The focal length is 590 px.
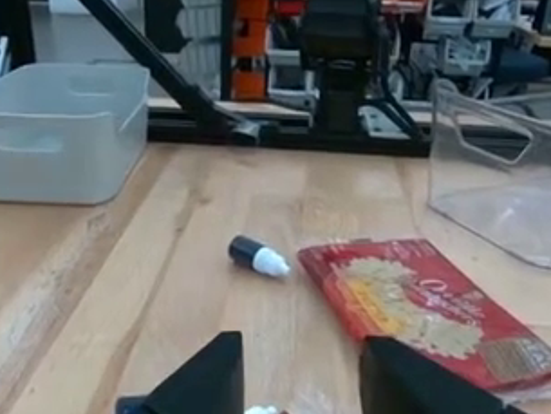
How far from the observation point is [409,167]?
628 mm

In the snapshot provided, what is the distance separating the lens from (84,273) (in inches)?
15.82

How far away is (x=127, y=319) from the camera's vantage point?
355 millimetres

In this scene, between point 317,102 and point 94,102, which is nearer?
point 94,102

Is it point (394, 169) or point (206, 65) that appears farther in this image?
point (206, 65)

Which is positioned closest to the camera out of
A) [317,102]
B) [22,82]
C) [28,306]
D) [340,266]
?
[28,306]

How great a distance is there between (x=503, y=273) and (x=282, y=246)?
0.532 feet

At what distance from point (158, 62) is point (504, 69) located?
189.4 centimetres

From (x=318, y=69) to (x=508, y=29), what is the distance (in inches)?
66.11

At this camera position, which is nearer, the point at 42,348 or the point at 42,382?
the point at 42,382

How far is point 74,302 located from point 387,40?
448 mm

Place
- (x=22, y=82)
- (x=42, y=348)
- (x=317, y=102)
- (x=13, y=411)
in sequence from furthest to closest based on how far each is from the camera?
1. (x=317, y=102)
2. (x=22, y=82)
3. (x=42, y=348)
4. (x=13, y=411)

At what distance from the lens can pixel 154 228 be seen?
0.469 meters

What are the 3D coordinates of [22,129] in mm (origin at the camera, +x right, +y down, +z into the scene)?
(-206, -63, 467)

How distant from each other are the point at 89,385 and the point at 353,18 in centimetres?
45.2

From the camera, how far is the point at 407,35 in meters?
2.156

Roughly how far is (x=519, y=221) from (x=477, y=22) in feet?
5.926

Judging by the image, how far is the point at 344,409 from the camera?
29.3 centimetres

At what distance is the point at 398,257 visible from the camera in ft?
1.368

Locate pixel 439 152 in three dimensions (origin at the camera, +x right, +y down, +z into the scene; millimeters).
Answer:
(138, -45, 507)

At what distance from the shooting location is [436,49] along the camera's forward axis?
2.147 metres

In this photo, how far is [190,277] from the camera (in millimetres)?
404

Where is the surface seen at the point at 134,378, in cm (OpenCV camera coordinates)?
(-7.7, 9.3, 30.5)
